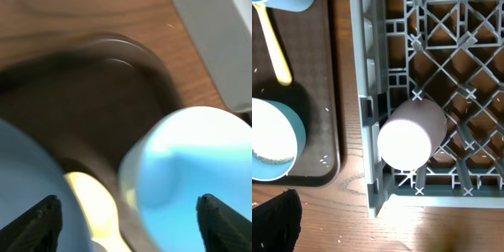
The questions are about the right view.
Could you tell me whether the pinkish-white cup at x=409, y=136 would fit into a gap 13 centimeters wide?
Yes.
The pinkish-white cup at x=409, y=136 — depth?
22.6 centimeters.
